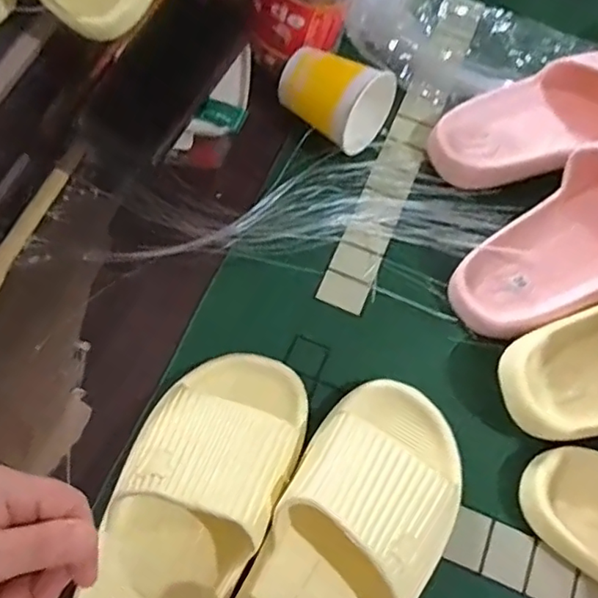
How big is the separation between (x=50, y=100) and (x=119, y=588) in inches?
15.11

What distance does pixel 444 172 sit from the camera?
0.548 metres

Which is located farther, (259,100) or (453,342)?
(259,100)

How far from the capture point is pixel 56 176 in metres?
0.509

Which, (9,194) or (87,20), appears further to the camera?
(9,194)

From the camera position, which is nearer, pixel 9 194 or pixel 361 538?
pixel 361 538

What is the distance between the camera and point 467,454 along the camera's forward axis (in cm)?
43.8

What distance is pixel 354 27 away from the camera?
0.575 m

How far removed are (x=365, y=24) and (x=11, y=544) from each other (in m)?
0.532

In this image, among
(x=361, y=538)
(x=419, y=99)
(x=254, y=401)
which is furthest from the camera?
(x=419, y=99)

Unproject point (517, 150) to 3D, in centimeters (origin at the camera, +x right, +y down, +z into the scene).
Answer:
(19.2, -13.0, 55.7)

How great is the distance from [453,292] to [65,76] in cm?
36.8

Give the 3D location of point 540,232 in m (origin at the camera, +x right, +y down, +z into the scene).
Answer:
(0.191, -0.051, 0.496)

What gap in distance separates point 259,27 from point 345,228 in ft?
0.661

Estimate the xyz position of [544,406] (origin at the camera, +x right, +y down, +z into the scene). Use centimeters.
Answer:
(17.1, 7.7, 42.4)

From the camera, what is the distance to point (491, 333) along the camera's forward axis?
0.475m

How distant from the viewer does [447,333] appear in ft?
1.569

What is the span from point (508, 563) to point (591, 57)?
1.442 feet

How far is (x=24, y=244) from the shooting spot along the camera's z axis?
47.5cm

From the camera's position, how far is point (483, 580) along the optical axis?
0.404 metres

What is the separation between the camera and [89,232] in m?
0.498

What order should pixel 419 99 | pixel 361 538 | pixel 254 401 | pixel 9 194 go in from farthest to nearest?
pixel 419 99, pixel 9 194, pixel 254 401, pixel 361 538

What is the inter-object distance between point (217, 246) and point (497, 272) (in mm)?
225
